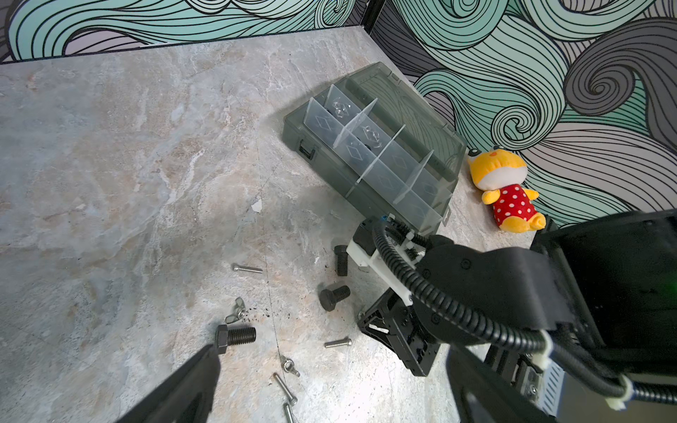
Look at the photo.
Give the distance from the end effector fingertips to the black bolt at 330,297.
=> About 21.7 cm straight-line.
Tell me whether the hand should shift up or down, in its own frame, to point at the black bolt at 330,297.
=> You'd move down.
